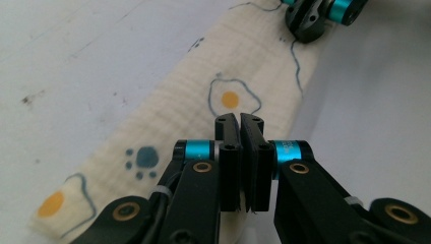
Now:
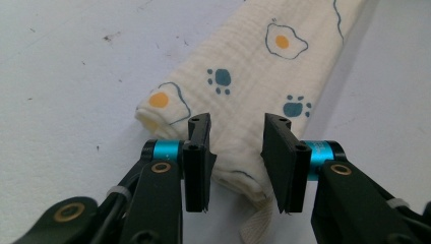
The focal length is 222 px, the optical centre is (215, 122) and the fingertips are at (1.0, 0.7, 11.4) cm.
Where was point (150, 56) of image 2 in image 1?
[80, 123]
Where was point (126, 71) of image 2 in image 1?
[47, 147]
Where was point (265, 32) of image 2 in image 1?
[208, 91]
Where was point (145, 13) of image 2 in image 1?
[79, 63]
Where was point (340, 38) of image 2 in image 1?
[298, 91]
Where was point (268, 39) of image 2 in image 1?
[212, 99]
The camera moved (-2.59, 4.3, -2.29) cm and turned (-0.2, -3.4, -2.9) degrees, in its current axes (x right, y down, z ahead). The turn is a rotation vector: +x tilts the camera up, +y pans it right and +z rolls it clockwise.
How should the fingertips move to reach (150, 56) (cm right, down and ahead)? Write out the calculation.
Match in image 1: (80, 123)
Lens distortion: small
With the camera's turn undone = (80, 123) rotated by (0.2, 3.4, 2.9) degrees = (98, 116)
Shift in y = 116 − 56 = 60 px
Pixels from centre = 116 − 122 = -6 px
Depth = (focal length × move down − pixels from centre × move ahead) ÷ shift = (222 × 4.3 − (-6) × (-2.29)) ÷ 60 = (954.6 − 13.74) ÷ 60 = 940.86 ÷ 60 = 15.7 cm
Right of the camera = (x − centre x) × depth ÷ focal length = (150 − 215) × 15.7 ÷ 222 = -4.6 cm
Down from the camera = (y − centre y) × depth ÷ focal length = (56 − 122) × 15.7 ÷ 222 = -4.7 cm
From the fingertips = (right, down, depth) − fingertips = (-4.6, -4.7, 15.7) − (1.0, 0.7, 11.4) = (-5.6, -5.4, 4.3) cm
Between the fingers? no
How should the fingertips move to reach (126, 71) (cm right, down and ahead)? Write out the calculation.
Match in image 1: (47, 147)
Lens distortion: small
With the camera's turn undone = (47, 147) rotated by (0.2, 3.4, 2.9) degrees = (66, 137)
Shift in y = 137 − 71 = 66 px
Pixels from centre = 137 − 122 = 15 px
Depth = (focal length × move down − pixels from centre × move ahead) ÷ shift = (222 × 4.3 − 15 × (-2.29)) ÷ 66 = (954.6 − (-34.35)) ÷ 66 = 988.95 ÷ 66 = 15.0 cm
Right of the camera = (x − centre x) × depth ÷ focal length = (126 − 215) × 15.0 ÷ 222 = -6.0 cm
Down from the camera = (y − centre y) × depth ÷ focal length = (71 − 122) × 15.0 ÷ 222 = -3.4 cm
From the fingertips = (right, down, depth) − fingertips = (-6.0, -3.4, 15.0) − (1.0, 0.7, 11.4) = (-7.0, -4.1, 3.6) cm
Between the fingers? no
